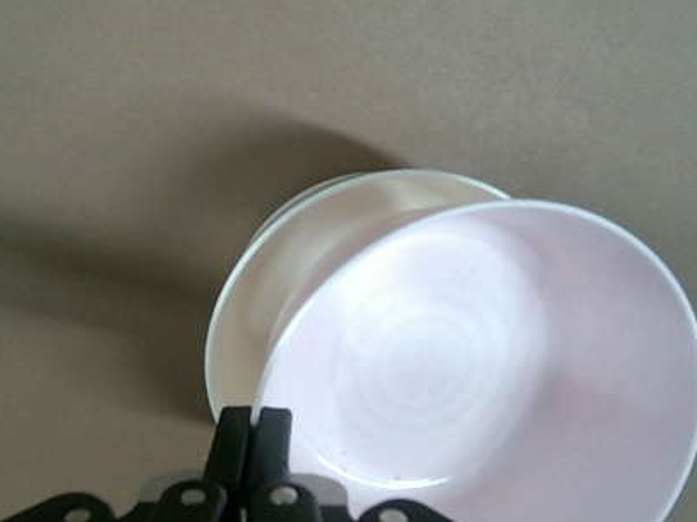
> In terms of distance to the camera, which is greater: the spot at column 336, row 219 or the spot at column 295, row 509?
It's the spot at column 336, row 219.
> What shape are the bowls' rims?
Round
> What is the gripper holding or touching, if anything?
The rim of the pinkish-white bowl
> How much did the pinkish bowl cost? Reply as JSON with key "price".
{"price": "can't tell from the photo"}
